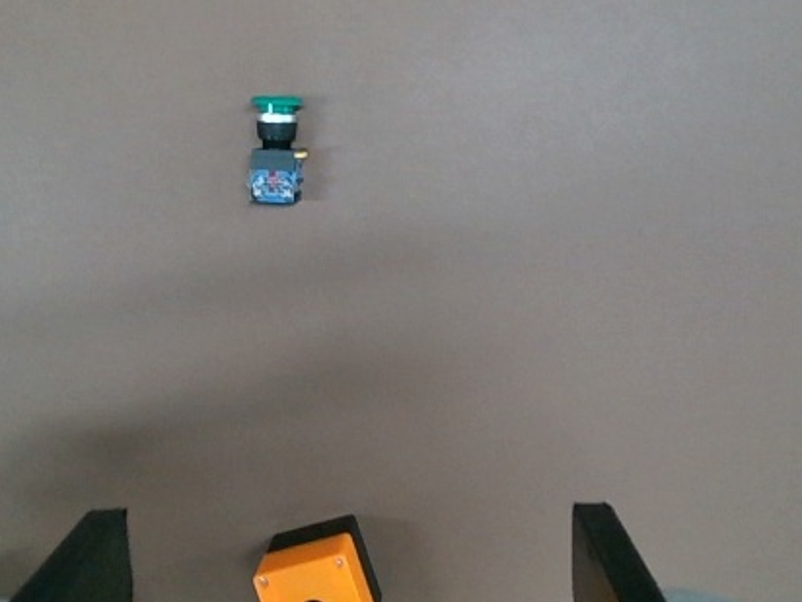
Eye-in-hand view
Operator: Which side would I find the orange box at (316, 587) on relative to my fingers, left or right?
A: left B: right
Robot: A
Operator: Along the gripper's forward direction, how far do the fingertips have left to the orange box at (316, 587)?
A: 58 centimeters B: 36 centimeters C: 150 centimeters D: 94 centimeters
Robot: B
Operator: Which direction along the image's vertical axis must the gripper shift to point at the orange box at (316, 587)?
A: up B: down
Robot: B
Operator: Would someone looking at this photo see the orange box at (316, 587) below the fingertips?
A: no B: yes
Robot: B
